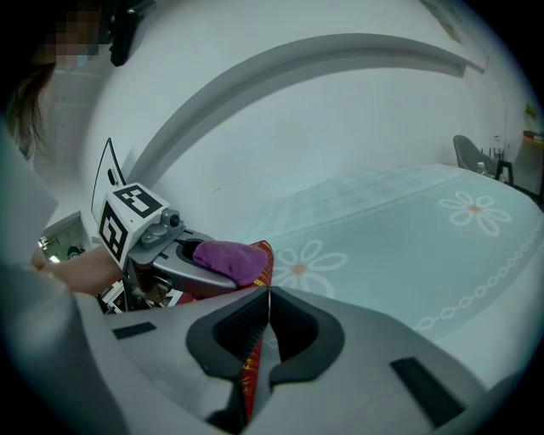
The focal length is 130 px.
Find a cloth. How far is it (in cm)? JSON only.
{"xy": [240, 262], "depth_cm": 14.6}
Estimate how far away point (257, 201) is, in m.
0.800
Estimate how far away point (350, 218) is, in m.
0.271
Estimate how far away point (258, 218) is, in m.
0.614
